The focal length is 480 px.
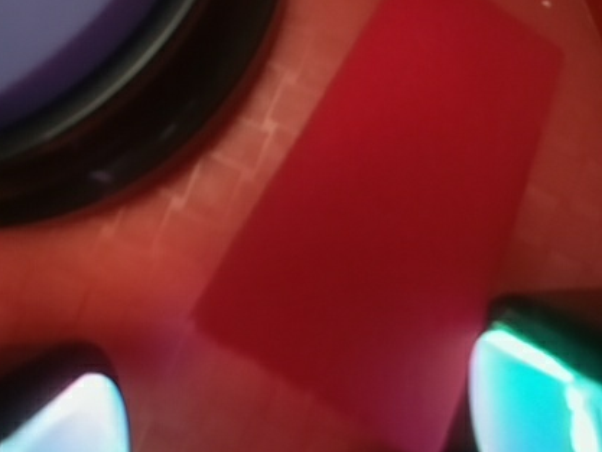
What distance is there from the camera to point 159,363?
0.076 metres

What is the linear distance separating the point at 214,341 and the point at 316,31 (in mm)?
52

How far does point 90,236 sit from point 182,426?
34mm

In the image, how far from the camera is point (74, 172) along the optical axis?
0.205ft

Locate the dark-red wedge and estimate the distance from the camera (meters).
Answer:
(391, 263), 0.075 meters

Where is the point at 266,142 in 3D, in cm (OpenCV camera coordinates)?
(-0.5, -1.3, 7.5)

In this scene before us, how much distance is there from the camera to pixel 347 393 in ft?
0.245

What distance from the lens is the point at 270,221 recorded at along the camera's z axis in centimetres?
7.4

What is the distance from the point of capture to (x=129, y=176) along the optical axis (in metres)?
0.066

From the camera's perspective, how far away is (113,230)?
74 millimetres

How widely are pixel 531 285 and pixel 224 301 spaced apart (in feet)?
0.167

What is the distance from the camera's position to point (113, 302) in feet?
0.246

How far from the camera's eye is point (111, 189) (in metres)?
0.067

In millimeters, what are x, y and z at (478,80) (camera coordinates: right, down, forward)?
(29, -24, 76)
